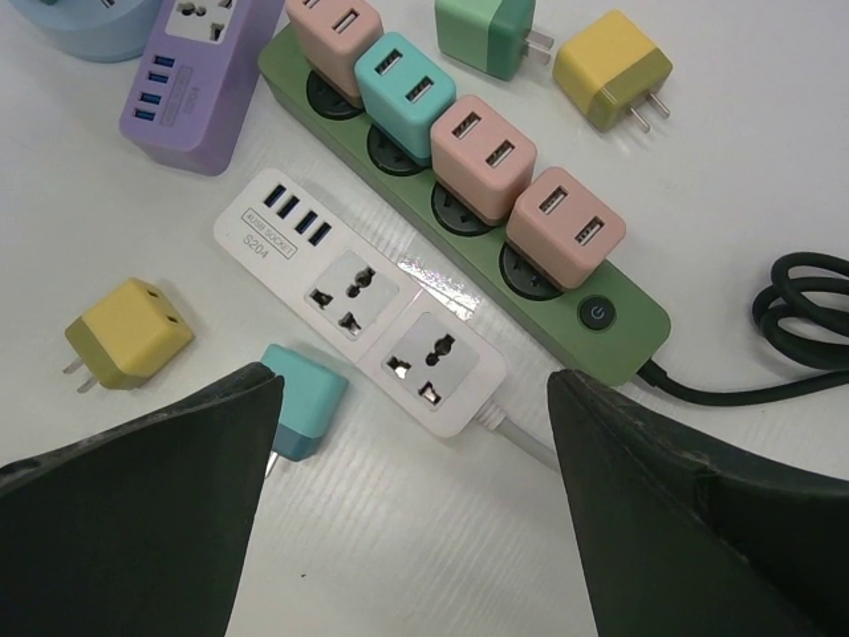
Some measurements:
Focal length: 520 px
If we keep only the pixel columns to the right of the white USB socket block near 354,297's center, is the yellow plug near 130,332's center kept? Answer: No
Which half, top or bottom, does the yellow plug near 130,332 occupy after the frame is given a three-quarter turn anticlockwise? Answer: Top
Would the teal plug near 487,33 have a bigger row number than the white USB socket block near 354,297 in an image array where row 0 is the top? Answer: No
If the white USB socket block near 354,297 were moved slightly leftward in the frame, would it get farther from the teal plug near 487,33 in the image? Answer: Yes
